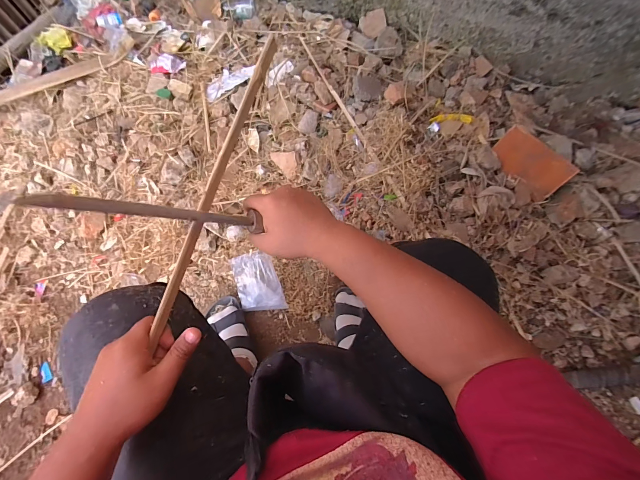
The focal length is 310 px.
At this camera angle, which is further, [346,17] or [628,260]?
[346,17]

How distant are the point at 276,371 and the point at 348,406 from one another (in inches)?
3.52

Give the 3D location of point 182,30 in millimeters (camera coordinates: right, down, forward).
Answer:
(-475, -725, 1061)

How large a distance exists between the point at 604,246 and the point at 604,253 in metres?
0.022

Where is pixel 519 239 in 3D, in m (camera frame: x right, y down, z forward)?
(0.533, -0.001, 0.818)

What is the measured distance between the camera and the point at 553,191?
0.829 metres

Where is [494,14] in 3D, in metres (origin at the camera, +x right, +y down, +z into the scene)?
(0.541, -0.701, 0.951)

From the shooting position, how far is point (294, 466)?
30.2cm

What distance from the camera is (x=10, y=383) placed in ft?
2.433

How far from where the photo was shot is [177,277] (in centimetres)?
35.8

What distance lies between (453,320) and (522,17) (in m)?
1.096

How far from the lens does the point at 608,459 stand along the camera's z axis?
206 millimetres

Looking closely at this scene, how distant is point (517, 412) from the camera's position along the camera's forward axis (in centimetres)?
24.5

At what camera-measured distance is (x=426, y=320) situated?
31.5cm

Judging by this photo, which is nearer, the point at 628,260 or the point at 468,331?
the point at 468,331

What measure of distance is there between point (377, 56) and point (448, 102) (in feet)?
0.914

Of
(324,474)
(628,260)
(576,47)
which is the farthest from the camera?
(576,47)

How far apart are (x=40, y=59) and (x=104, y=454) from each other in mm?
1318

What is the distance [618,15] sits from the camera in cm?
86.3

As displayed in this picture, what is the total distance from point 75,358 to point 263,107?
83.7cm

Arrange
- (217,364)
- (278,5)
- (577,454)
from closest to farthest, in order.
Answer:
(577,454) < (217,364) < (278,5)

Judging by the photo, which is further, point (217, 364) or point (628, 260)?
point (628, 260)

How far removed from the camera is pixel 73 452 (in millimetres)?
265
